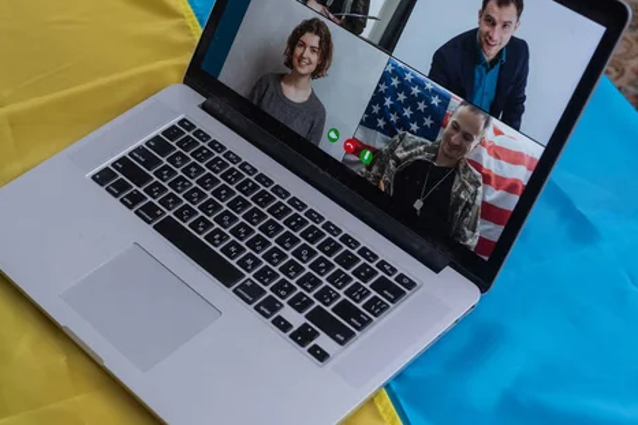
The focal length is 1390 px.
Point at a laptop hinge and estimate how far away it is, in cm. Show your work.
Position in the image: (321, 182)
Opposite edges: (206, 100), (452, 264)
Apparent span = sqrt((452 - 206)^2 + (264 - 100)^2) = 296 px
Physical span ≈ 25.9 cm
Depth = focal length * physical span / apparent span = 1390 * 25.9 / 296 = 121.6 cm
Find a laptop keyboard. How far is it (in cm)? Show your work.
Position in the image: (256, 238)
Opposite edges: (130, 151), (376, 320)
Apparent span = sqrt((376 - 130)^2 + (320 - 151)^2) = 298 px
Physical span ≈ 25.0 cm
Depth = focal length * physical span / apparent span = 1390 * 25.0 / 298 = 116.6 cm
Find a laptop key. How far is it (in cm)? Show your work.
Position in the image: (198, 252)
Opposite edges: (159, 222), (238, 282)
Apparent span = sqrt((238 - 159)^2 + (282 - 222)^2) = 99 px
Physical span ≈ 8.3 cm
Depth = focal length * physical span / apparent span = 1390 * 8.3 / 99 = 116.5 cm
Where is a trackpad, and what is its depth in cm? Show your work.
Position in the image: (140, 306)
Opposite edges: (77, 283), (202, 330)
Apparent span = sqrt((202 - 77)^2 + (330 - 283)^2) = 134 px
Physical span ≈ 10.7 cm
Depth = focal length * physical span / apparent span = 1390 * 10.7 / 134 = 111.0 cm
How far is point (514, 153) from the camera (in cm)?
112.3
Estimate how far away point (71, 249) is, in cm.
115.0
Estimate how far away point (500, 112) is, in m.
1.128
